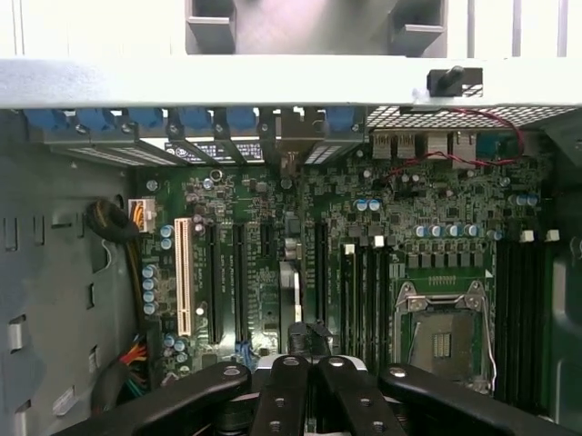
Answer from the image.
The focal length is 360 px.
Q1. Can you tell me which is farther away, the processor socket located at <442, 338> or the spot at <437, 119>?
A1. The processor socket located at <442, 338>.

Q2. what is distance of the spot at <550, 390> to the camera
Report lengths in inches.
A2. 11 in.

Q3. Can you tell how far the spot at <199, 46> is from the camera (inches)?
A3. 11 in.

